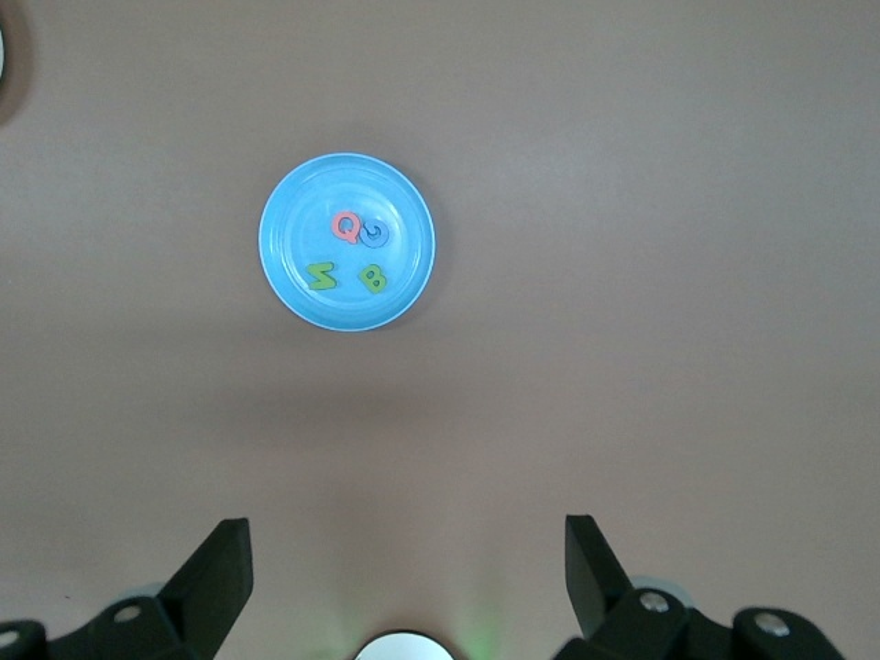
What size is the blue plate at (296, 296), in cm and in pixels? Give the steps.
Actual span: about 19.7 cm
Edge pixels: (346, 153), (346, 330)
Span in the image = 330 - 153 = 177 px
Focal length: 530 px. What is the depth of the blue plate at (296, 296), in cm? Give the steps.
Distance = focal length * actual span / span in the image = 530 * 19.7 / 177 = 59.0 cm
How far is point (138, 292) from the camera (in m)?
0.64
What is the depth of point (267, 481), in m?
0.68
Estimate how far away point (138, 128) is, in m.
0.60
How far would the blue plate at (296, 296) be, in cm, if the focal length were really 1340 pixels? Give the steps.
Distance = focal length * actual span / span in the image = 1340 * 19.7 / 177 = 149.1 cm
